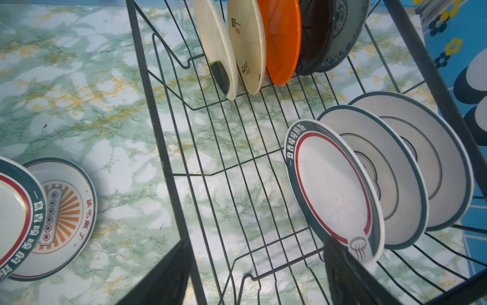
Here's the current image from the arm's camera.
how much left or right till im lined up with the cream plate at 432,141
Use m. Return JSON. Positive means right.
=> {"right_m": 0.193}
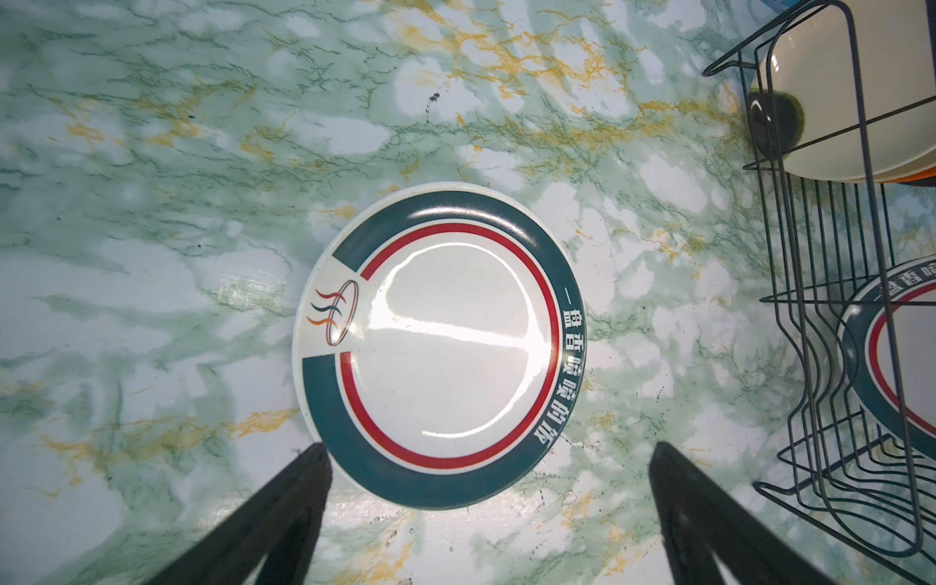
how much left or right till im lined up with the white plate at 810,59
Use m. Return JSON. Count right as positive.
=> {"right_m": 0.304}
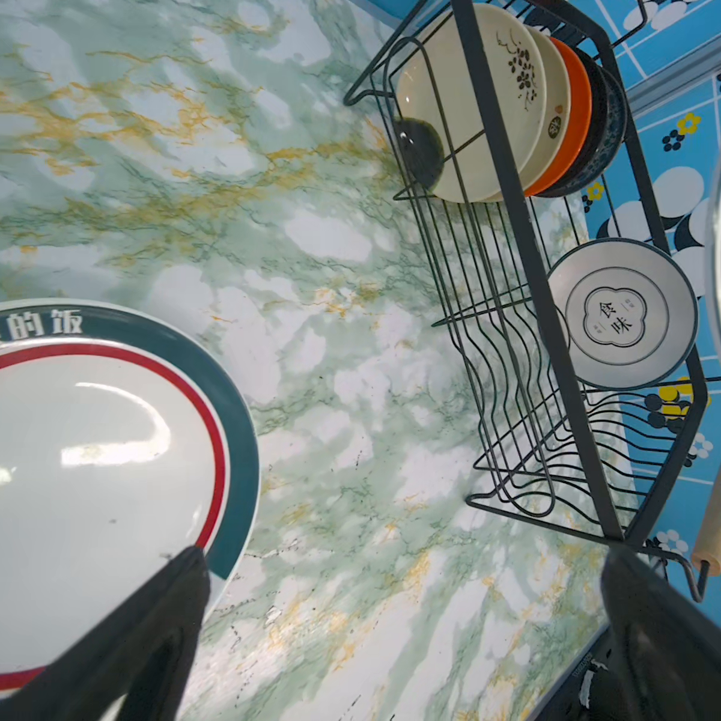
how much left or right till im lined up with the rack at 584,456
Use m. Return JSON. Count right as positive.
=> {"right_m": 0.133}
